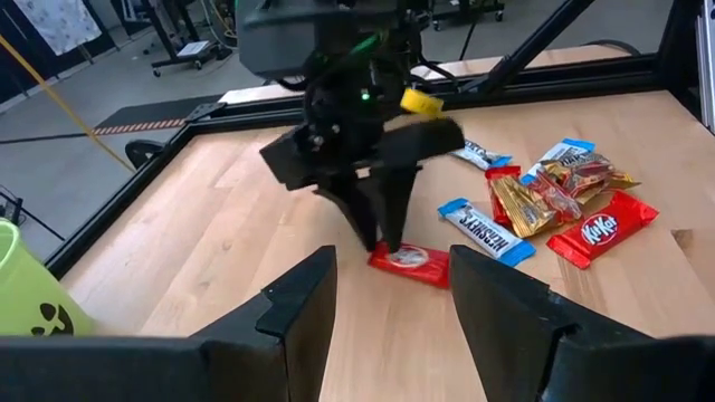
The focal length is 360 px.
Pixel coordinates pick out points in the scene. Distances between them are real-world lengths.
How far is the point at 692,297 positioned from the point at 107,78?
5.794m

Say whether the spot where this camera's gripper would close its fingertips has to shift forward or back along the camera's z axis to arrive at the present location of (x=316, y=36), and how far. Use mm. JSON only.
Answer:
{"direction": "forward", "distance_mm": 112}

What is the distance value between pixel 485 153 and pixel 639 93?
24.0 cm

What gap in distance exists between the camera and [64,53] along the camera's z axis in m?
5.044

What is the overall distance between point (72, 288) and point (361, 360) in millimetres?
356

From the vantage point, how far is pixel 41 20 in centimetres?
481.6

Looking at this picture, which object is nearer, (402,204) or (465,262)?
(465,262)

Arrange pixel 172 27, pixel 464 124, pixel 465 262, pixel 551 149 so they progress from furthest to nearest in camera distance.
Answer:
pixel 172 27 → pixel 464 124 → pixel 551 149 → pixel 465 262

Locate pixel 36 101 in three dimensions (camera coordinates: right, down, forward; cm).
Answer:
(-404.6, -129.1, 447.7)

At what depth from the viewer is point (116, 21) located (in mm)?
5533

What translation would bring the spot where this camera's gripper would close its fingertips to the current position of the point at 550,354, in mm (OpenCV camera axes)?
(21, 6, -50)

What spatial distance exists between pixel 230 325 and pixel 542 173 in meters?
0.371

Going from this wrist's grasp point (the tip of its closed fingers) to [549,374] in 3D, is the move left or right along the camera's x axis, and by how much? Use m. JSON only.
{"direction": "right", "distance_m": 0.021}

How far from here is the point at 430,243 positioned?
0.351 meters

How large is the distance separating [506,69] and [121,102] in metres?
4.332

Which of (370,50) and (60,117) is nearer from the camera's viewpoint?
(370,50)

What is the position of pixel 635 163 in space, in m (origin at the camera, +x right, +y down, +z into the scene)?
(0.288, -0.043, 0.375)

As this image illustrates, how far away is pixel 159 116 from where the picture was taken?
320.4 centimetres

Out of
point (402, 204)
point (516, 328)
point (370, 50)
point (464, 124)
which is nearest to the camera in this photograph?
point (516, 328)

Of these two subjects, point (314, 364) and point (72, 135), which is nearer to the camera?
point (314, 364)

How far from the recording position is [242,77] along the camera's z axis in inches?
139.76

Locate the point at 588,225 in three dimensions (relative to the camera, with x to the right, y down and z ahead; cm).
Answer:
(20.0, 1.8, 31.5)

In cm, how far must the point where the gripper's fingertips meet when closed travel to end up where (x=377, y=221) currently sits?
23.7

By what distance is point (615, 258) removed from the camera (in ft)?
0.974

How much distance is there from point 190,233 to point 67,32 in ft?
21.631

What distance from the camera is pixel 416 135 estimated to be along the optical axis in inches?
9.59

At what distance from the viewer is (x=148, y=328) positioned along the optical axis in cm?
34.3
